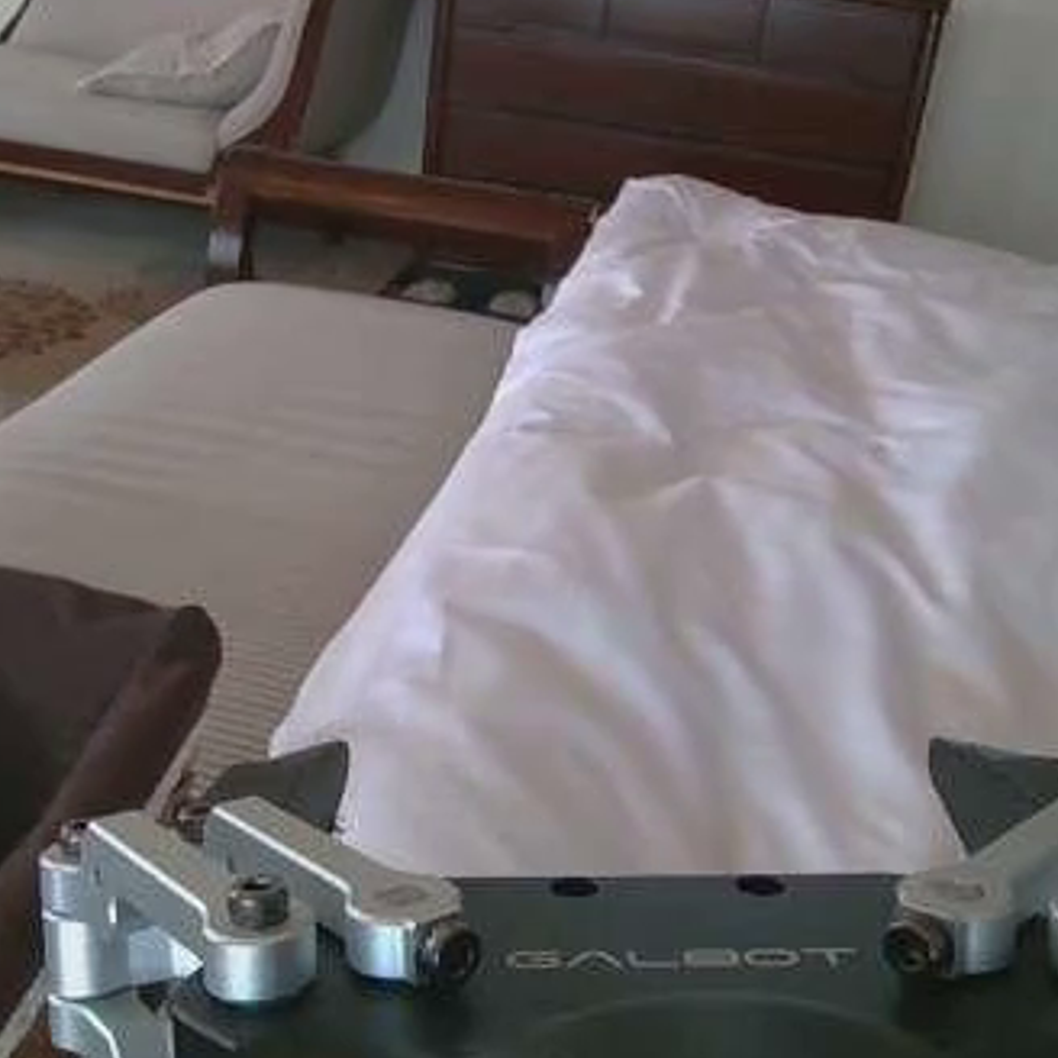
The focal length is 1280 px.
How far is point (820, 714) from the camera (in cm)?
53.8
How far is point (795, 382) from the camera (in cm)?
93.6
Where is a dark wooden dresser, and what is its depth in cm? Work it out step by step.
Pixel: (601, 62)
Endpoints: (438, 42), (920, 114)
Apparent size = sqrt((920 - 438)^2 + (114 - 42)^2) = 487 px
Actual size ≈ 112.0 cm
Distance = focal length * actual size / apparent size = 1280 * 112.0 / 487 = 294.4 cm
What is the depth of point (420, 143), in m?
3.264
